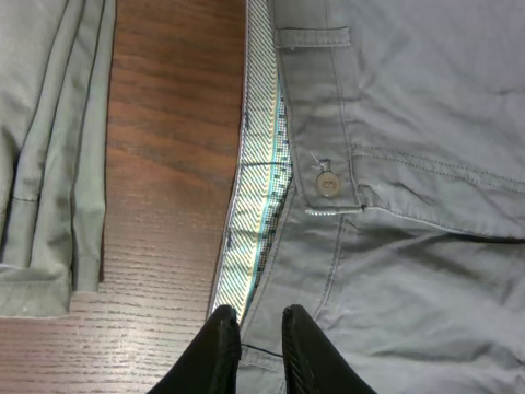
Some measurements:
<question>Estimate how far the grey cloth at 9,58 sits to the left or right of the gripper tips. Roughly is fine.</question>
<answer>12 centimetres to the left</answer>
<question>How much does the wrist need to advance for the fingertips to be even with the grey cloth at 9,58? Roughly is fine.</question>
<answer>11 centimetres</answer>
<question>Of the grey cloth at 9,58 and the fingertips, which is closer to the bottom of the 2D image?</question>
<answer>the fingertips</answer>
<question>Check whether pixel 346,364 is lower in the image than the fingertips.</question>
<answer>yes</answer>
